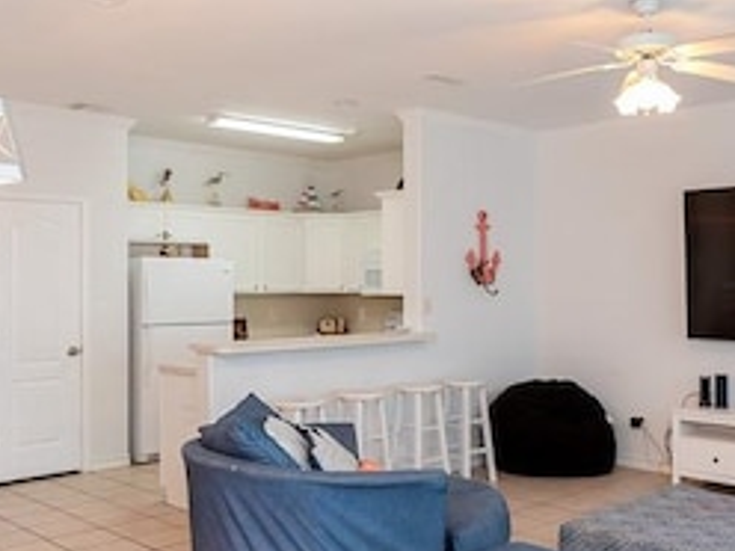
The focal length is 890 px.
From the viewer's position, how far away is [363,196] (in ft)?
28.0

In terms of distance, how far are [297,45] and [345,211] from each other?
4.12 m

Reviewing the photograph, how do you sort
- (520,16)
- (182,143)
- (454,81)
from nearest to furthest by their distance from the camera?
(520,16) < (454,81) < (182,143)

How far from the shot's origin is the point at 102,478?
20.4 feet

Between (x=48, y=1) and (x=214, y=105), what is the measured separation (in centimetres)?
212

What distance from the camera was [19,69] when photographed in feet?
16.8

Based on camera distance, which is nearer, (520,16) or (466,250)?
(520,16)

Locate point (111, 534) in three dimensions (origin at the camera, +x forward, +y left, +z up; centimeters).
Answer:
(484, 135, -139)

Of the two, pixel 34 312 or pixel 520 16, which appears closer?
pixel 520 16

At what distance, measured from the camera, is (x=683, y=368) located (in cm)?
599

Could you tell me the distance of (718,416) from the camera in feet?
17.8

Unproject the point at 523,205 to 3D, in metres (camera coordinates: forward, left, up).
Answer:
(6.83, -1.23, 0.54)

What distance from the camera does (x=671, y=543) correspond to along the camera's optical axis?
309 centimetres

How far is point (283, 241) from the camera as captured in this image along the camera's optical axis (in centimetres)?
796

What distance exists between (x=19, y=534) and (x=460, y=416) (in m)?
2.86

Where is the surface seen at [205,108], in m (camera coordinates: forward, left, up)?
(6.06, 1.05, 1.11)

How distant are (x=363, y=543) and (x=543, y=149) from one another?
4.53 m

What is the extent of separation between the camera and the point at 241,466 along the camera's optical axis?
3163 millimetres

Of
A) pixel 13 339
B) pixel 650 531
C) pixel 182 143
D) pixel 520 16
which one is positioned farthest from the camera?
pixel 182 143

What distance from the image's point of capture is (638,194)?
20.5 feet

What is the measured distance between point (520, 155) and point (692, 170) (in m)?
1.36

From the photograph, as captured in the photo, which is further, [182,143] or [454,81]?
[182,143]

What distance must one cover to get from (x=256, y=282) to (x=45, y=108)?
7.62 ft
